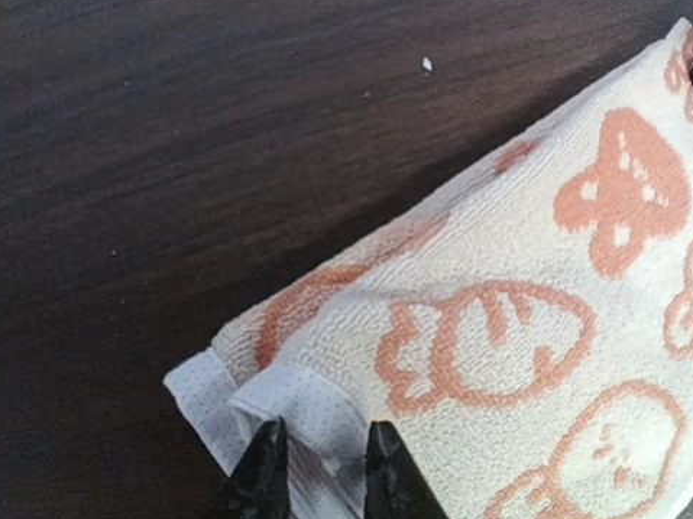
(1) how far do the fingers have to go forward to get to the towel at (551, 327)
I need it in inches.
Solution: 1.1
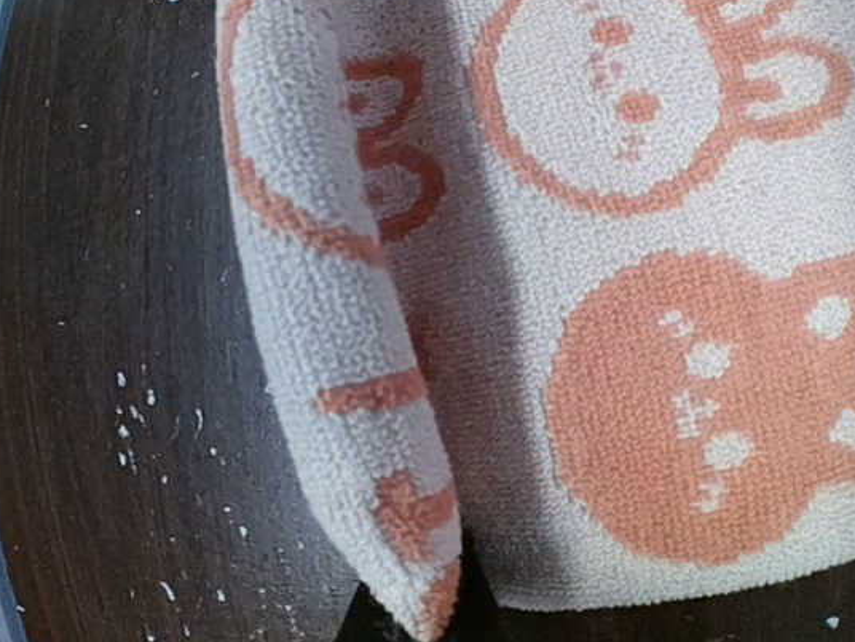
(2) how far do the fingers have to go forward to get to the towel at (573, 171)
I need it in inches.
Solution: 0.9
